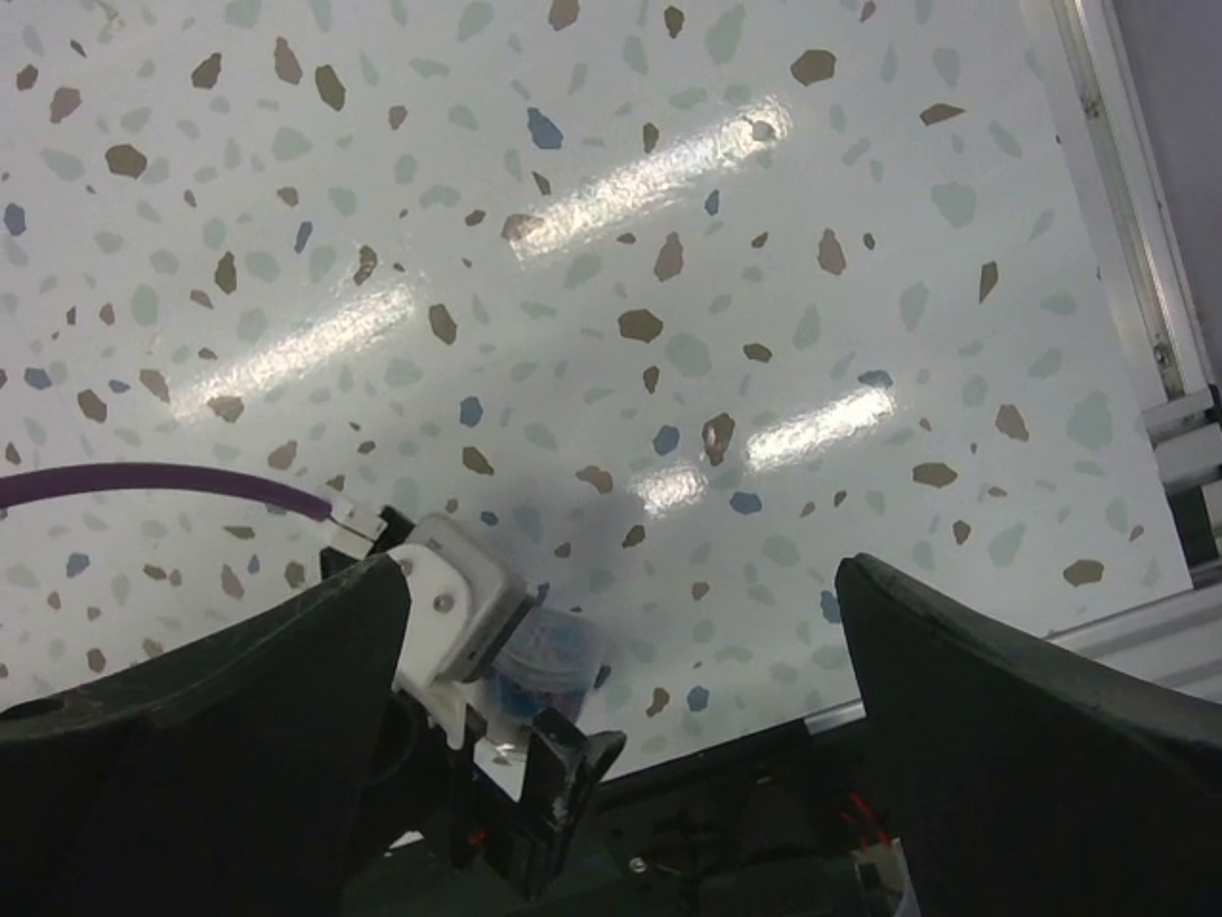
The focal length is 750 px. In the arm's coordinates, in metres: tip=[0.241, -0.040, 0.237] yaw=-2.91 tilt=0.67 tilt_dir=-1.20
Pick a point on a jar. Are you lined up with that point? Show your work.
Jar: pixel (550, 660)
Going straight down, the gripper lands at: (674, 406)
Error right in the picture ≈ -0.059 m
Error up in the picture ≈ -0.123 m
Picture right, in the arm's axes = (cos(yaw), sin(yaw)) = (cos(-2.91), sin(-2.91)) = (-0.973, -0.230)
Picture up, in the arm's axes = (-sin(yaw), cos(yaw)) = (0.230, -0.973)
Move = error right * picture right + error up * picture up = -0.059 * (-0.973, -0.230) + (-0.123) * (0.230, -0.973) = (0.029, 0.133) m
New position = tip + move = (0.241, -0.040) + (0.029, 0.133) = (0.270, 0.093) m
Distance to move = sqrt(0.029^2 + 0.133^2) = 0.136 m
Lined up (within 0.02 m)? 0.136 >= 0.02, so no
